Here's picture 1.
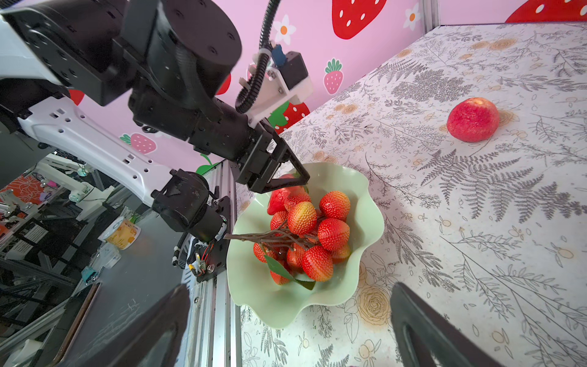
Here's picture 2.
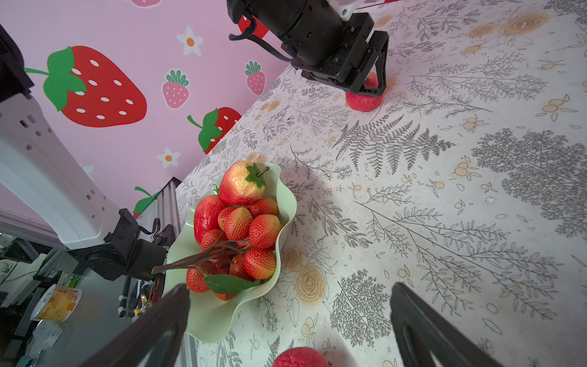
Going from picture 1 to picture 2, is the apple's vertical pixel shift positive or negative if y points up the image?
Negative.
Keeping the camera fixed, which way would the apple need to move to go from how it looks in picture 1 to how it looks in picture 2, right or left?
Left.
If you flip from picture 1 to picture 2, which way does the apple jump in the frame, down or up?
Down.
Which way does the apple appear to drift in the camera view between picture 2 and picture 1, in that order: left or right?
Right.
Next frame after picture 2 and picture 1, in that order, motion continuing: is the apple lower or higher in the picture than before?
Higher.
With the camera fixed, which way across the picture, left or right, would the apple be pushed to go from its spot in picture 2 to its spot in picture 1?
Right.
